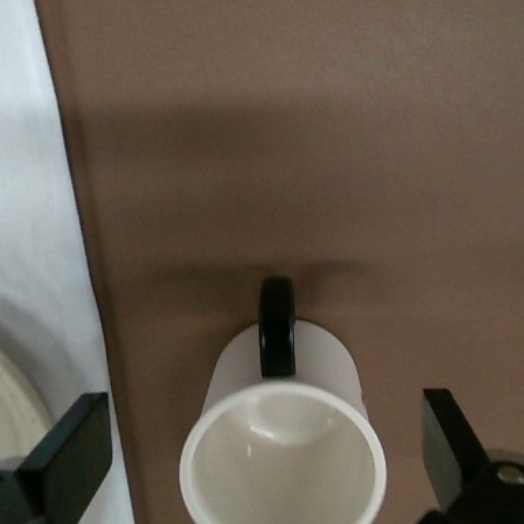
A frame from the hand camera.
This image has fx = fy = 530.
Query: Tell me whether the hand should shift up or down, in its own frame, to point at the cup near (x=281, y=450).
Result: It's down in the gripper's frame.
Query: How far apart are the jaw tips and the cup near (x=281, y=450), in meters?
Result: I estimate 0.187 m.
